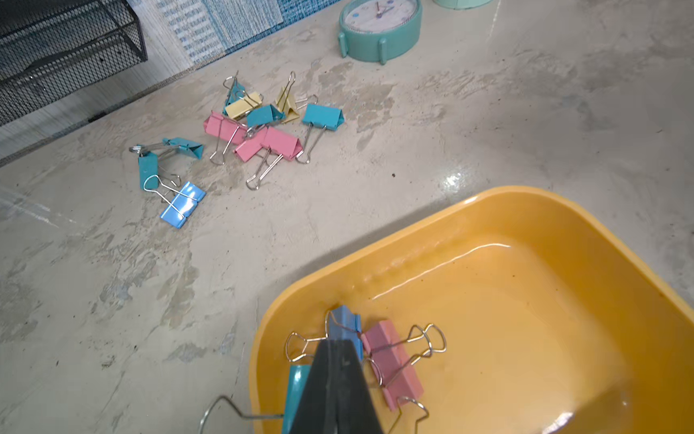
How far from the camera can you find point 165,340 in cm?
25.6

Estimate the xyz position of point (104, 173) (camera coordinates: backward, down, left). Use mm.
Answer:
(-382, -61, 357)

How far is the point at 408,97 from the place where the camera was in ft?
1.144

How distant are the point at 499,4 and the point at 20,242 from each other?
0.757 meters

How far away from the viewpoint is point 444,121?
32.2 cm

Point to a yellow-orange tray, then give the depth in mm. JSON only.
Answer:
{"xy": [527, 321], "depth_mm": 216}

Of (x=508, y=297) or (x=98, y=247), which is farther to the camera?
(x=98, y=247)

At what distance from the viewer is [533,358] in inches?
8.09

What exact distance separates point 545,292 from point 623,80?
0.267 metres

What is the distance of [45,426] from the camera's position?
0.784ft

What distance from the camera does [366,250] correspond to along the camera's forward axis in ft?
0.648

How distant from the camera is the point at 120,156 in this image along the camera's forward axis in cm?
39.4

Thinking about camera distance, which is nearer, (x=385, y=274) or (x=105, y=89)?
(x=385, y=274)

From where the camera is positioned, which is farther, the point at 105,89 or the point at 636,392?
the point at 105,89

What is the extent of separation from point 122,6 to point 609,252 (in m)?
0.648

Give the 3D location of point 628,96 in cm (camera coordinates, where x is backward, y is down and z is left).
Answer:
(-29.6, -12.3, -30.4)

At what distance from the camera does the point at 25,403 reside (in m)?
0.251

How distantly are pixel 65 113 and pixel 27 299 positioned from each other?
327mm
